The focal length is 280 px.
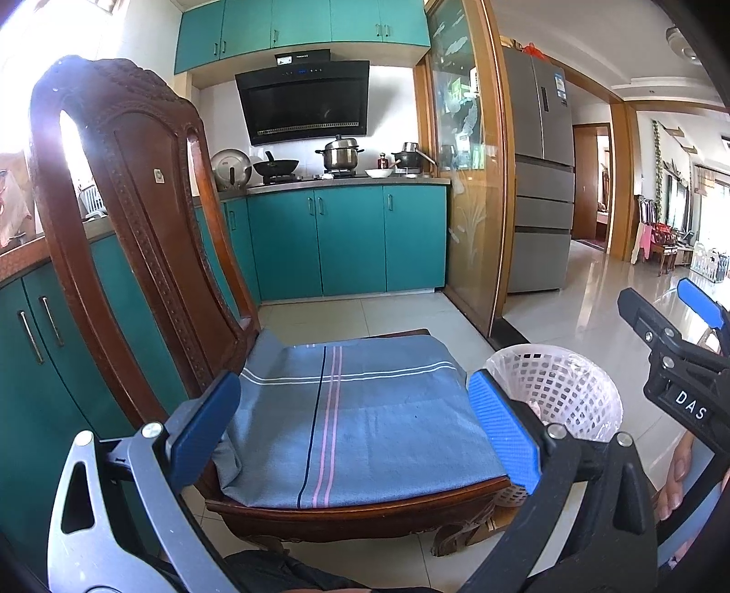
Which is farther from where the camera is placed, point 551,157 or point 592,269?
point 592,269

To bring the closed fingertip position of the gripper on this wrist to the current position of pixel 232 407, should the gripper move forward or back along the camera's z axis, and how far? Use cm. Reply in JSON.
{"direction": "back", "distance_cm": 3.4}

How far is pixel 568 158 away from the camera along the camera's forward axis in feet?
4.73

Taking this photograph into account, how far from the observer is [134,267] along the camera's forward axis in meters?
0.26

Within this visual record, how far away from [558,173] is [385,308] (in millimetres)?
1614

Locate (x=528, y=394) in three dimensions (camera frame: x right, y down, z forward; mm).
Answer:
(377, 219, 489)

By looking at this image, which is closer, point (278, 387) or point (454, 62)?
point (278, 387)

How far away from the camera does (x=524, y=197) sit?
1541mm

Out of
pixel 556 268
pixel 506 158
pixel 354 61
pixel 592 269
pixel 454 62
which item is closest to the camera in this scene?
pixel 506 158

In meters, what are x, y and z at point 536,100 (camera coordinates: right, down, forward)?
(1.277, -1.349, 1.280)

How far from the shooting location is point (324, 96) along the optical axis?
161.6 cm

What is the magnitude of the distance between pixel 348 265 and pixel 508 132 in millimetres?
1245

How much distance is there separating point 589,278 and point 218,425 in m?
3.17

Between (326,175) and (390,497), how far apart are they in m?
1.69

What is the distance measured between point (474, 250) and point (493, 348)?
56.0 cm

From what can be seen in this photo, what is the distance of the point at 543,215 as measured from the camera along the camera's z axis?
1592 millimetres

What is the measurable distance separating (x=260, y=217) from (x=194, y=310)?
4.645 ft

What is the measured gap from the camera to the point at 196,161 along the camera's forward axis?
0.45 metres

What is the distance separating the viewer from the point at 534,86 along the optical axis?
1.24m

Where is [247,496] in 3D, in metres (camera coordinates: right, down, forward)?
(-0.139, 0.266, 0.276)

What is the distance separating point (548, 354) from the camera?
1.505ft

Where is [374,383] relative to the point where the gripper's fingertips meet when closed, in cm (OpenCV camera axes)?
(3.9, 13.2, 36.6)

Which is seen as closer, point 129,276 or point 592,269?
point 129,276

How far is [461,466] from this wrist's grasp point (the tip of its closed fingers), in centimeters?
30.3

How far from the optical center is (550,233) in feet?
5.40

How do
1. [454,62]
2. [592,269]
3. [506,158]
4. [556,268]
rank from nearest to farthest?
[506,158] → [454,62] → [556,268] → [592,269]

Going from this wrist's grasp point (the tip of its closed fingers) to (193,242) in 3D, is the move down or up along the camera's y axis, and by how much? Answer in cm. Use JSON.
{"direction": "up", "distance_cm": 11.8}
